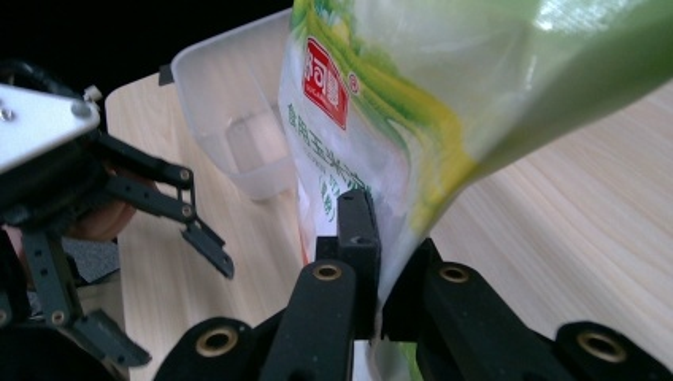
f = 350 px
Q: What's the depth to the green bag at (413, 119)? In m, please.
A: 0.078 m
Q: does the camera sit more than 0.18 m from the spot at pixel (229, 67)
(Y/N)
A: Y
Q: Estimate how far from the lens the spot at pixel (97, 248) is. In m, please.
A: 1.108 m
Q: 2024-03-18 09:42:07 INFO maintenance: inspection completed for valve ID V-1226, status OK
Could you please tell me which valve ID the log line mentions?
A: V-1226
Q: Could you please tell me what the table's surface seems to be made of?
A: Light wood or wood-effect laminate
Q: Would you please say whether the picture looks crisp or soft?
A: Slightly soft and grainy
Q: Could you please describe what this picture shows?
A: A black gripper holds a green, white and yellow plastic bag over a light wood-look table, with a clear plastic container behind it and another black gripper at the left.
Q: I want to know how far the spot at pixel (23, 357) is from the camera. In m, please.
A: 0.309 m
